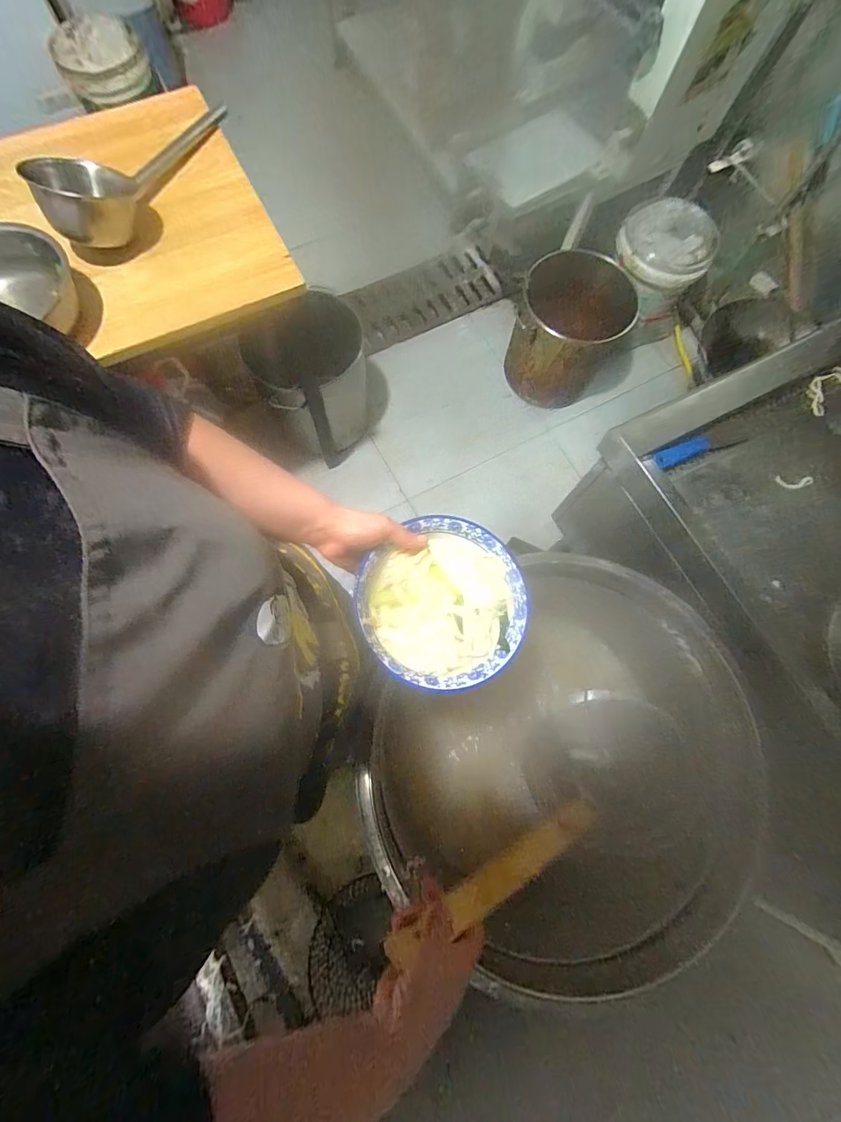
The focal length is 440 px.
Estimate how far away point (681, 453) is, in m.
0.753
